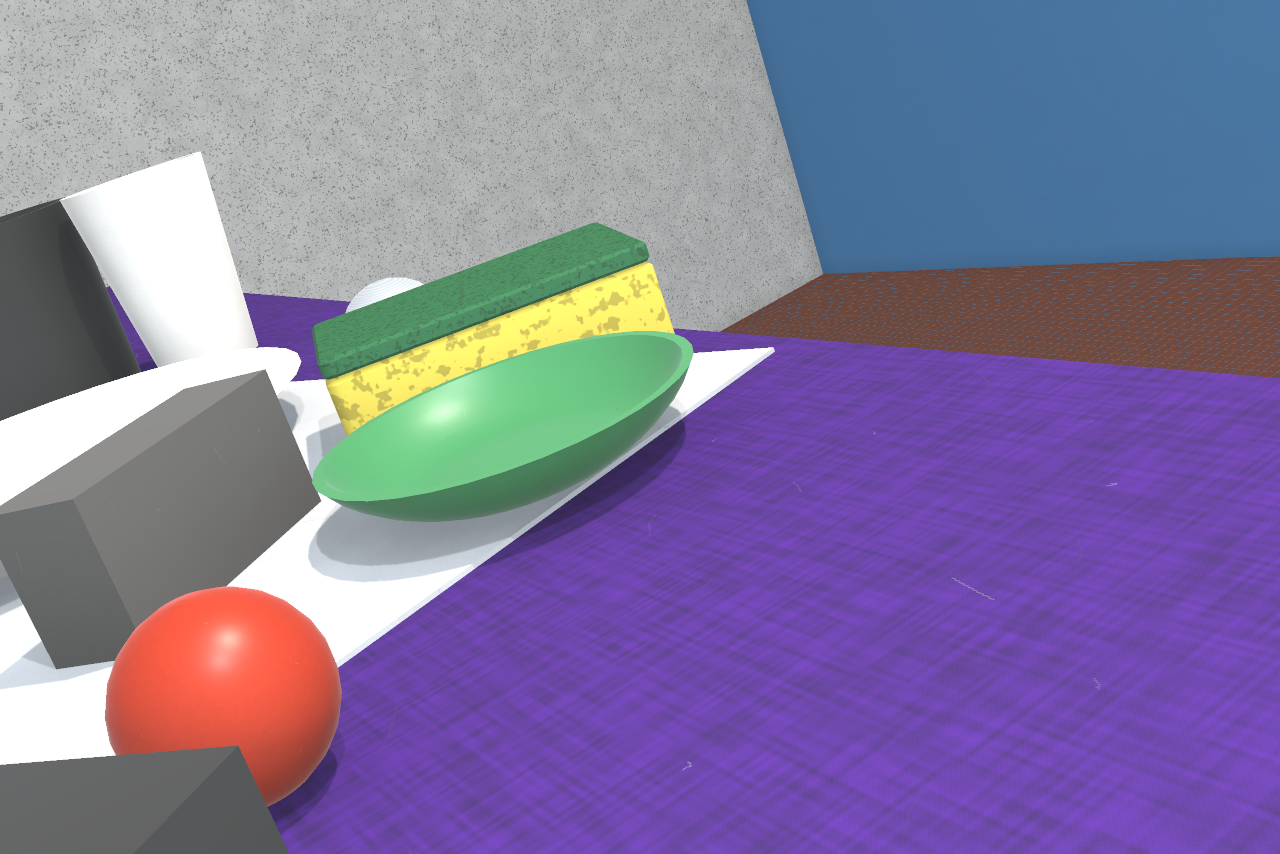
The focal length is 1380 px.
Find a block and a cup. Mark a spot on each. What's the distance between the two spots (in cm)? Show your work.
Block: at (154, 515), depth ~ 33.9 cm
Cup: at (167, 259), depth ~ 64.5 cm
Gap across the image ~ 14.3 cm
Depth gap = 64.5 - 33.9 = 30.6 cm
Straight-line distance = sqrt(gap across the image**2 + depth gap**2) = sqrt(14.3**2 + 30.6**2) = 33.8 cm
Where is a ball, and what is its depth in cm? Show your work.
Position in the image: (228, 685)
Opposite edges: (121, 649), (337, 723)
Apparent size = sqrt((337 - 121)**2 + (723 - 649)**2) = 228 px
True size ~ 3.8 cm
Distance from the camera = focal length * true size / apparent size = 1380 * 3.8 / 228 = 23.0 cm
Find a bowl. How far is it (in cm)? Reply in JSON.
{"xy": [508, 430], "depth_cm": 39.4}
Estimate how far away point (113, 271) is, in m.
0.650
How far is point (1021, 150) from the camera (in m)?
3.576
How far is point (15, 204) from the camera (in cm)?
287.0
